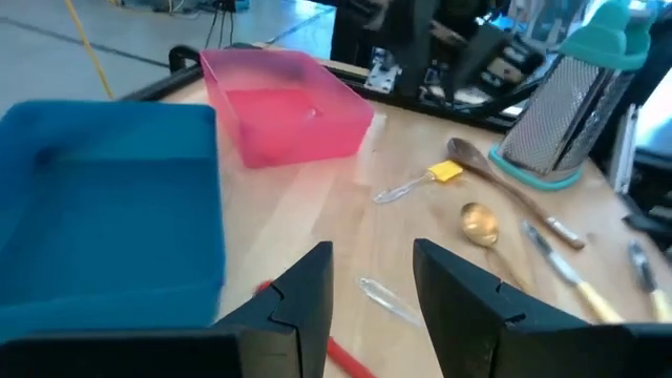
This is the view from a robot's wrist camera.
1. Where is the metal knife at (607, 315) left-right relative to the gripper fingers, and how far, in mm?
right: 244 mm
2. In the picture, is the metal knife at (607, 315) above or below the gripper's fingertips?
below
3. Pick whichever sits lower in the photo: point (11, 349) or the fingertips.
point (11, 349)
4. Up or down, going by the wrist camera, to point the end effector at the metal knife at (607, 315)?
down
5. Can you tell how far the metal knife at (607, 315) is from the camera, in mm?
319 mm
